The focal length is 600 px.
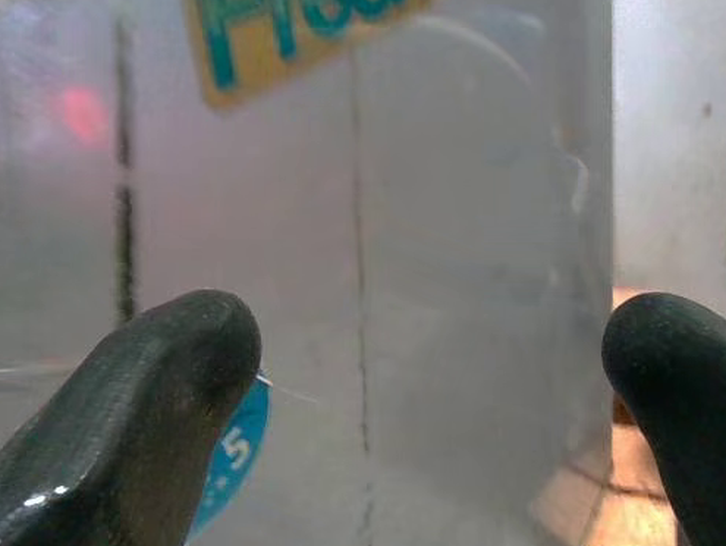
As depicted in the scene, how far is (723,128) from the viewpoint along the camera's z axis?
809 mm

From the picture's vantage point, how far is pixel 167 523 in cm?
7.2

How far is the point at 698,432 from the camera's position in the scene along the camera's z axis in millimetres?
75

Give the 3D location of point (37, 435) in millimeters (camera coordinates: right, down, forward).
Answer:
(-34, 17, 62)

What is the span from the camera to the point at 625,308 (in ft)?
0.326

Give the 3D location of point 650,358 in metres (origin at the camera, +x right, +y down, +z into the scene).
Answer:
(0.043, 0.013, 0.087)

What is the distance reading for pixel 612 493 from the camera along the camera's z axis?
70.3 centimetres

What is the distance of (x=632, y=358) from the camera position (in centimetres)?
9.2

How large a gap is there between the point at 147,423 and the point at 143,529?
12 mm

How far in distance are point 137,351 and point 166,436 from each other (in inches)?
0.42

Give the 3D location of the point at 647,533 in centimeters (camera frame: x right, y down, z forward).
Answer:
(32.7, 30.0, 65.8)

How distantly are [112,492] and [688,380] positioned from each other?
72 mm

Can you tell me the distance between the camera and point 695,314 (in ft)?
0.277

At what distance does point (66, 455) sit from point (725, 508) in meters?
0.074

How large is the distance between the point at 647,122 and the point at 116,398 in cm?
91.7

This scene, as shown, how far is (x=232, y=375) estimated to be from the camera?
0.094 m

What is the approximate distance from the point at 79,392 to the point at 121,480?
0.038 feet

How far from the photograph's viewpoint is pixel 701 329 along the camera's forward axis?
0.080 m
